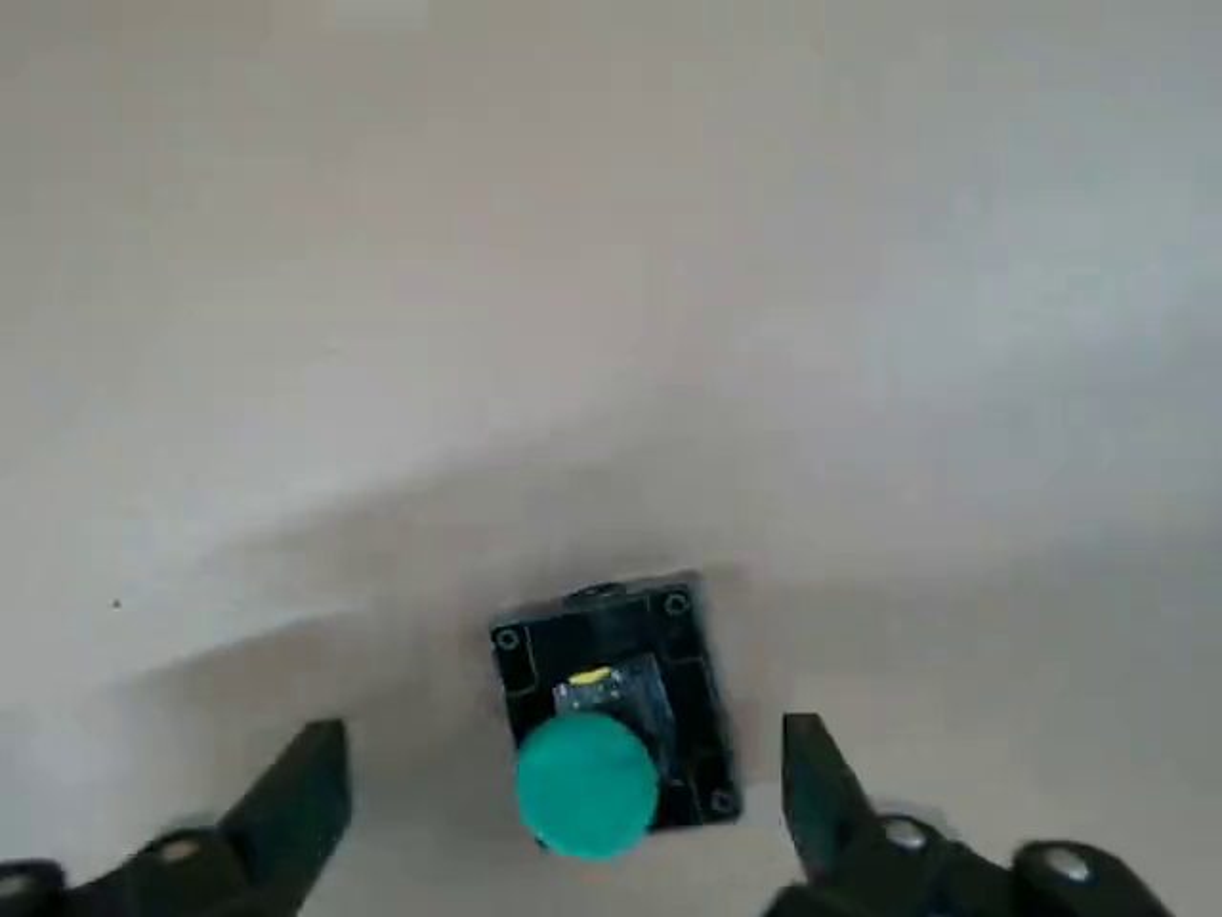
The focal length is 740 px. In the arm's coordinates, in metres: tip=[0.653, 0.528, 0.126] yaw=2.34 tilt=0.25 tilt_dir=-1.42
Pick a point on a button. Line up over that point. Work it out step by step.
Button: pixel (606, 736)
Spot straight below the gripper: (640, 638)
Gap right in the picture: about -0.004 m
Gap up in the picture: about -0.020 m
Picture right, in the arm's axes = (cos(yaw), sin(yaw)) = (cos(2.34), sin(2.34)) = (-0.696, 0.718)
Picture up, in the arm's axes = (-sin(yaw), cos(yaw)) = (-0.718, -0.696)
Move = gap right * picture right + gap up * picture up = -0.004 * (-0.696, 0.718) + (-0.020) * (-0.718, -0.696) = (0.017, 0.011) m
Target = tip + move = (0.653, 0.528) + (0.017, 0.011) = (0.670, 0.539) m
Distance to move = sqrt(0.017^2 + 0.011^2) = 0.02025 m
Already lined up (within 0.02 m)? 0.02025 >= 0.02, so no
